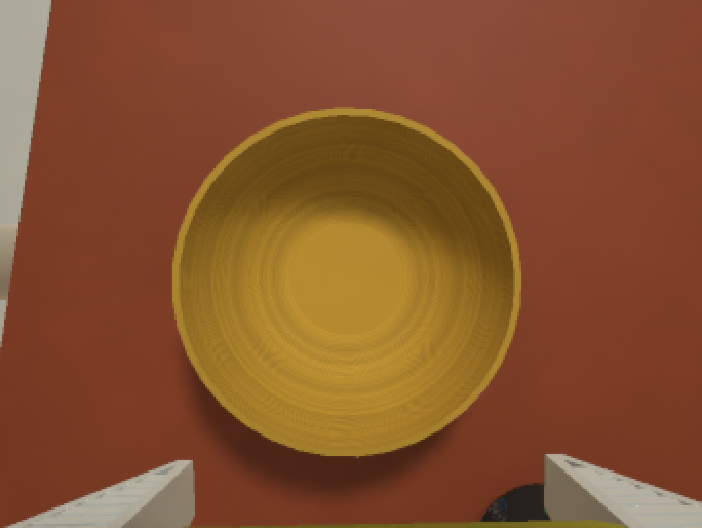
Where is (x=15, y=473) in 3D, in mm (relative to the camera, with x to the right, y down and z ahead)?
(-175, 110, 288)

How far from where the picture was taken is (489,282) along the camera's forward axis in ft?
0.83

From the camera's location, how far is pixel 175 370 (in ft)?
0.94

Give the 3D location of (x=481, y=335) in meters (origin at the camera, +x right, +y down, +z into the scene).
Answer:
(0.060, 0.034, 0.250)

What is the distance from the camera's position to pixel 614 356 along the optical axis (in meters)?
0.29

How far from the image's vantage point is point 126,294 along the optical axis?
28.6 cm

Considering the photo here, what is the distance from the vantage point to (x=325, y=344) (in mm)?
283

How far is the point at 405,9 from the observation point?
0.28m

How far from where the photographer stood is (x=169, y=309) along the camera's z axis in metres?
0.29

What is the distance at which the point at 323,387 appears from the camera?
27.0 cm

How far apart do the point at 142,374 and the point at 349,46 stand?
0.657 feet
